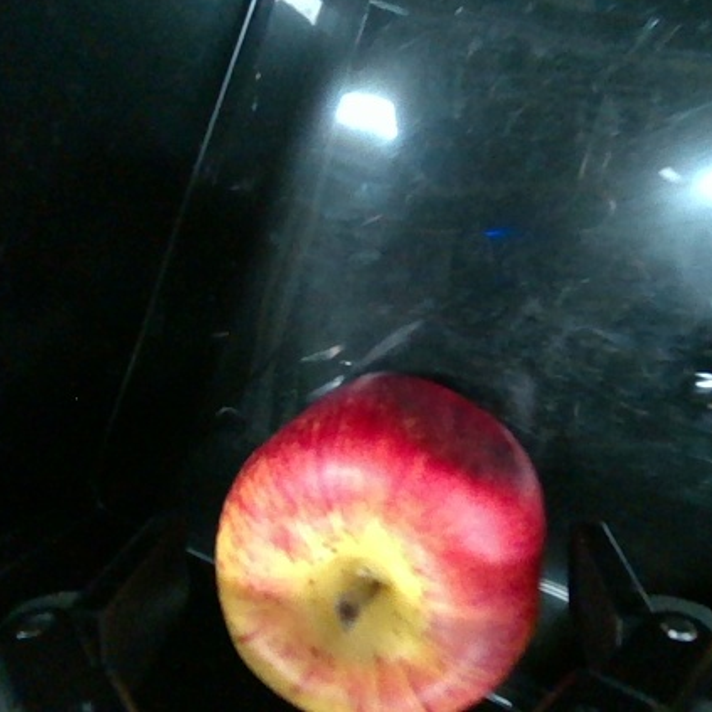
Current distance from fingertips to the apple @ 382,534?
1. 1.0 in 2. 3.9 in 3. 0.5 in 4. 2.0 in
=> 4
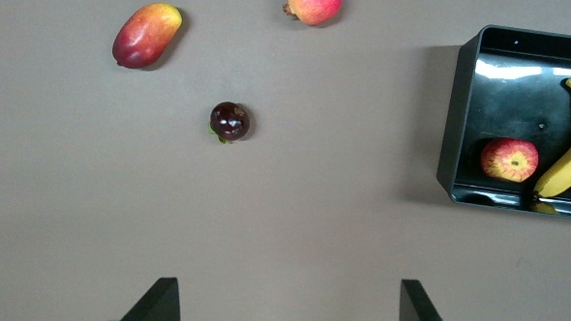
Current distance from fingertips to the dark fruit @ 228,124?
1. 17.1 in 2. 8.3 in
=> 1
